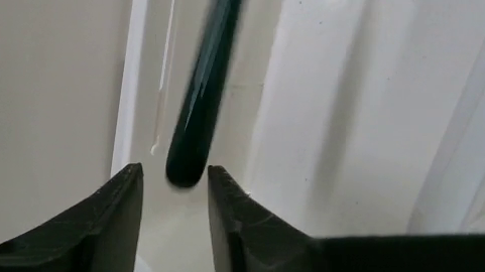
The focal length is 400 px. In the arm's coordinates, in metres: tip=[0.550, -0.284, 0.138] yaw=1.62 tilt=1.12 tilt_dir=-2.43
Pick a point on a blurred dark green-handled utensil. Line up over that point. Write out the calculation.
Blurred dark green-handled utensil: pixel (205, 85)
Spot straight below the gripper: (329, 147)
Error right in the image ≈ 0.016 m (measured parallel to the ground, though from here the point appears left of the landing spot)
Error up in the image ≈ 0.033 m
Image right, in the arm's axes = (cos(yaw), sin(yaw)) = (cos(1.62), sin(1.62)) = (-0.049, 0.999)
Image up, in the arm's axes = (-sin(yaw), cos(yaw)) = (-0.999, -0.049)
Move = error right × image right + error up × image up = 0.016 × (-0.049, 0.999) + 0.033 × (-0.999, -0.049) = (-0.034, 0.014) m
Target = tip + move = (0.550, -0.284) + (-0.034, 0.014) = (0.516, -0.270) m
Distance to move = √((-0.034)² + 0.014²) = 0.037 m
Lined up to begin with (within 0.02 m)? 0.037 ≥ 0.02, so no
